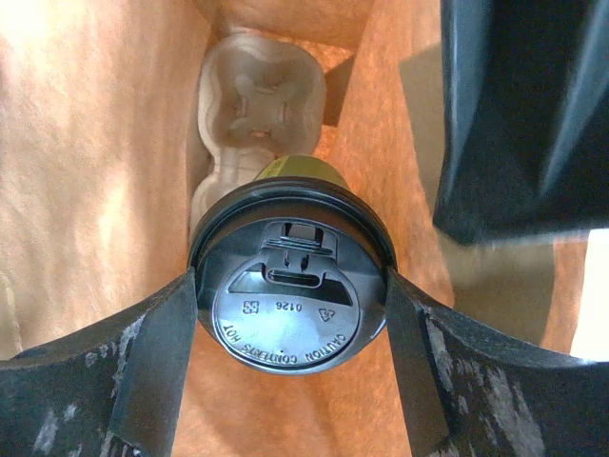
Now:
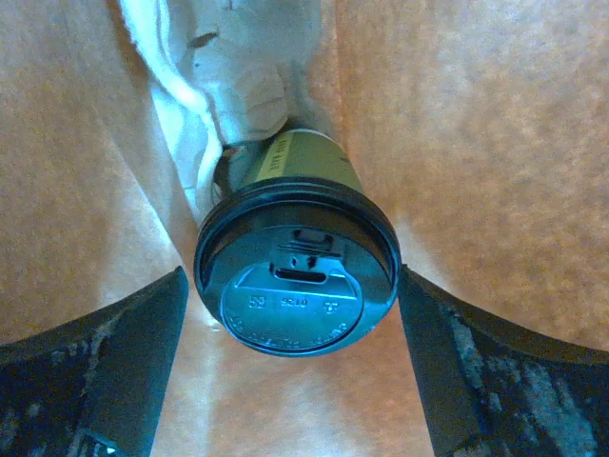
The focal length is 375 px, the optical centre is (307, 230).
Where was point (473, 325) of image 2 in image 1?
on the gripper
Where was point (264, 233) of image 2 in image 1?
moved
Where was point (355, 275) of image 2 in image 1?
moved
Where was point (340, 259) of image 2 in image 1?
moved
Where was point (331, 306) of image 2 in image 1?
moved
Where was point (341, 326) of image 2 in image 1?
moved
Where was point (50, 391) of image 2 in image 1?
on the gripper
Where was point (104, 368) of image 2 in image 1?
on the gripper
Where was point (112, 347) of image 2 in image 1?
on the gripper
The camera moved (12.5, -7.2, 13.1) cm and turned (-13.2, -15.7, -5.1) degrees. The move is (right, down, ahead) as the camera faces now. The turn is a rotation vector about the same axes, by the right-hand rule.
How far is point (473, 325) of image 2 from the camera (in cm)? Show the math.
Same point in image 1: it moves with the camera, so can't triangulate
Depth by eye ≈ 8.8 cm
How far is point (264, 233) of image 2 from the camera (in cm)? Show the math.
Same point in image 1: it moved, so can't triangulate
Depth by eye ≈ 12.1 cm
